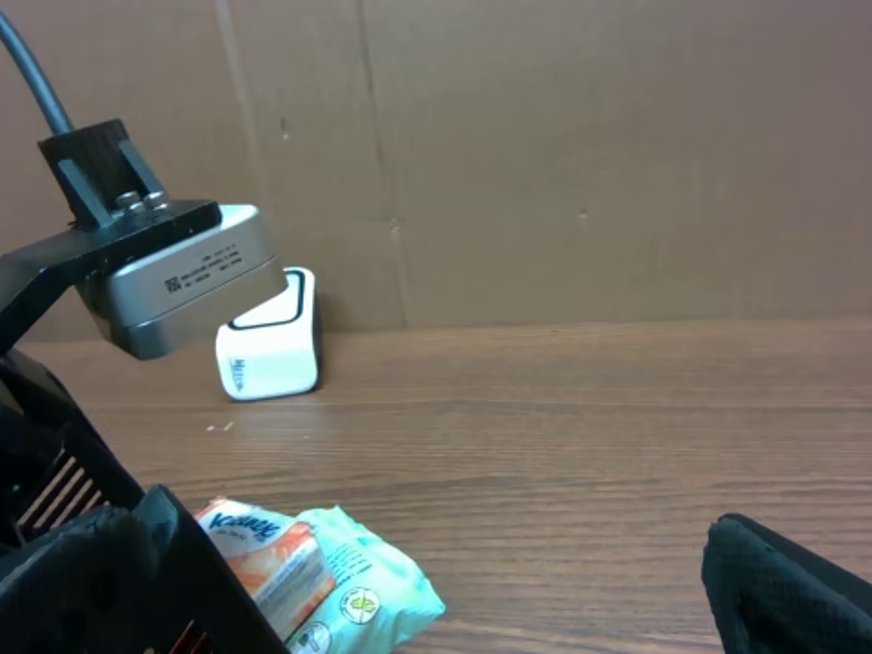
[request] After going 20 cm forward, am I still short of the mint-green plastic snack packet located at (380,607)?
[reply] No
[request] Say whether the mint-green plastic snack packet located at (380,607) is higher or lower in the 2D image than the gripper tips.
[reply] In the 2D image, the mint-green plastic snack packet located at (380,607) appears lower than the gripper tips.
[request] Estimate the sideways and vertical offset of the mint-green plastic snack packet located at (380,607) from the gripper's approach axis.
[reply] Go 1.5 cm to the left and 9.1 cm down.
